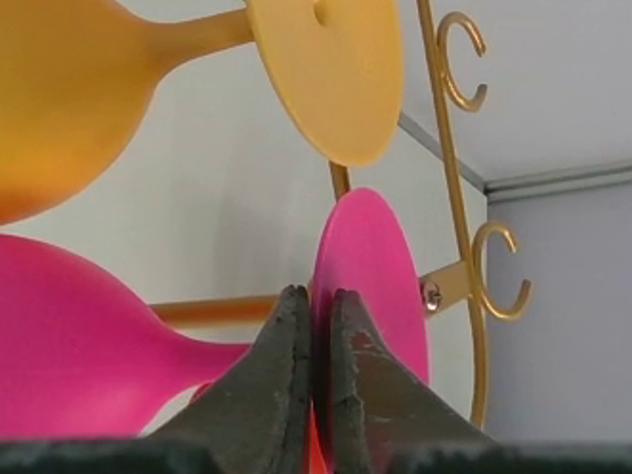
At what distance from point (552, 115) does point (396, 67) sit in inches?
30.85

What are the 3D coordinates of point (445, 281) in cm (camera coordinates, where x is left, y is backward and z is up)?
(-4.0, -22.8, -1.4)

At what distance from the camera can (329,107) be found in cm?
15.8

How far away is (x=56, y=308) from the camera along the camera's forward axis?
0.181 m

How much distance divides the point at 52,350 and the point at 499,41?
685 mm

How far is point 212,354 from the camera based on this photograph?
17.8 cm

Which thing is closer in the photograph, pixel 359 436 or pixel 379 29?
pixel 359 436

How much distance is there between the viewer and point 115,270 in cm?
54.2

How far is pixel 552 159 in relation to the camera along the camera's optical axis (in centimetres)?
104.1

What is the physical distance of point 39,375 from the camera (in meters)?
0.175

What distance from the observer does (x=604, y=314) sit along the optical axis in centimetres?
101.2

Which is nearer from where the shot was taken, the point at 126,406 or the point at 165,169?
the point at 126,406

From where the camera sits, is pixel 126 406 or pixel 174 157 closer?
pixel 126 406

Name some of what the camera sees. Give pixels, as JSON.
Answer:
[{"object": "wine glass rack", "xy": [461, 287]}]

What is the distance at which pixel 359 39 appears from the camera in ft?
0.570

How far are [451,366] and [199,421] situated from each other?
35.31 inches

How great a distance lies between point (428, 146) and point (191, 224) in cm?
46.2

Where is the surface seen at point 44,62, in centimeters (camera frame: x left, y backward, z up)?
(6.9, -19.0, 4.5)
